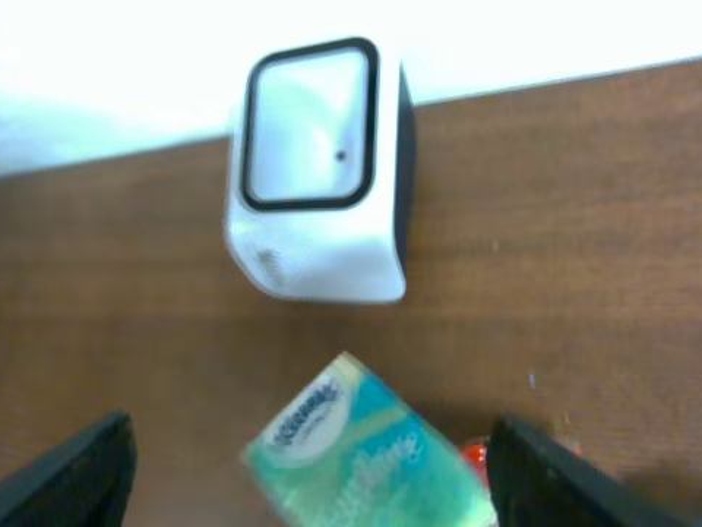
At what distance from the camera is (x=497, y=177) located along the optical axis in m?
0.27

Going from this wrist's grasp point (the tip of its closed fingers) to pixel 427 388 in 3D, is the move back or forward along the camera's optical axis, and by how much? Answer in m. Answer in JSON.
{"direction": "forward", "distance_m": 0.138}

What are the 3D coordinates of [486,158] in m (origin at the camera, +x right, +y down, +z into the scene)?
(0.077, -0.060, 0.280)

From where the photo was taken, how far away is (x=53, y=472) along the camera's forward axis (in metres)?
0.06

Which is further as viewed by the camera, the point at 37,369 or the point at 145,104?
the point at 145,104

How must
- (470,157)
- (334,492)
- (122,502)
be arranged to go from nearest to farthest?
(122,502) < (334,492) < (470,157)

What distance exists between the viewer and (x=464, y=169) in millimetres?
281

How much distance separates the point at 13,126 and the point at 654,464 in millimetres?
496

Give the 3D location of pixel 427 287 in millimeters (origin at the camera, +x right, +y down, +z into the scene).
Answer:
(40, 13, 255)

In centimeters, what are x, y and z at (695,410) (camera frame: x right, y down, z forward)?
(13.6, 5.8, 19.9)

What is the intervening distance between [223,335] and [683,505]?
0.23 metres

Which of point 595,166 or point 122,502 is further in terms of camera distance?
point 595,166

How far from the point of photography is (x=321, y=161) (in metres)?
0.22

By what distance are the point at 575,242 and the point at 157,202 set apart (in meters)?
0.28

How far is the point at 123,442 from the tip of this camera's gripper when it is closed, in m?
0.04

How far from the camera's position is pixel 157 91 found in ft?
1.11

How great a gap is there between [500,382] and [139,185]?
0.986 feet

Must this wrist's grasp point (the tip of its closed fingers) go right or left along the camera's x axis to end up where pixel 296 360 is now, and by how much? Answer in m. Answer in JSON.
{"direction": "left", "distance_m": 0.022}

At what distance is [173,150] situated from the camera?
1.217ft

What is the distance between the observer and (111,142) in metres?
0.40

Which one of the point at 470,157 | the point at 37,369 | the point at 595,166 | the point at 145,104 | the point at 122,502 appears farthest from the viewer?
the point at 145,104

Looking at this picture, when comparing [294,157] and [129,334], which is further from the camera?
[129,334]

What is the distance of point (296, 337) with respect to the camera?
265 millimetres

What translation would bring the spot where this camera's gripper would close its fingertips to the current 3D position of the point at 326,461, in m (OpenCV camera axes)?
(0.001, 0.029, 0.057)

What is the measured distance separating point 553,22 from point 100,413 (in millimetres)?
348

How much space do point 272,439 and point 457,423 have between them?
100 millimetres

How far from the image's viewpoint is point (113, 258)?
33.9cm
